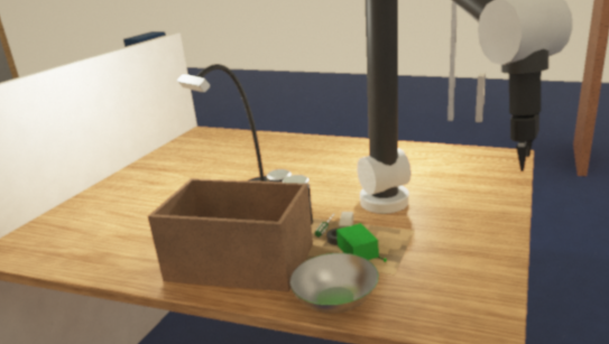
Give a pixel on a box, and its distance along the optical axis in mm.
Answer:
[358,241], 1249 mm

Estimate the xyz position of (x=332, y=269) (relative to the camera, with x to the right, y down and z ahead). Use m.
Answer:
(0.063, 0.219, 1.195)

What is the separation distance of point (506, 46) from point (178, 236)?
2.535ft

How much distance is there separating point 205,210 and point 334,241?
33.5 cm

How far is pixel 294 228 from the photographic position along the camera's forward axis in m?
1.198

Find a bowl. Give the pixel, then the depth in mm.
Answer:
[334,281], 1183 mm

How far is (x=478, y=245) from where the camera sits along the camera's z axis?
1272 millimetres

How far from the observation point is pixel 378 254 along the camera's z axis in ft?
4.147

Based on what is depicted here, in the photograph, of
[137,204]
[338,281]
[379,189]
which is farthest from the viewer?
[137,204]

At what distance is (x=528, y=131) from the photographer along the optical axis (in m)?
0.897

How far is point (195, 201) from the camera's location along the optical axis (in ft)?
4.525

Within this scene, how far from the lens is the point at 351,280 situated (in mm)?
1173

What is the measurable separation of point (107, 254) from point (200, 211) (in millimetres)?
253

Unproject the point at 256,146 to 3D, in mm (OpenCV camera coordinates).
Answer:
(-140, -75, 1612)

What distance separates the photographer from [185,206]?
1332 millimetres

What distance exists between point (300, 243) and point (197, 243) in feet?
0.739

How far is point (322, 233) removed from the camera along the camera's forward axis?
4.504 feet

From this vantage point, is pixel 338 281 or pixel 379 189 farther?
pixel 379 189
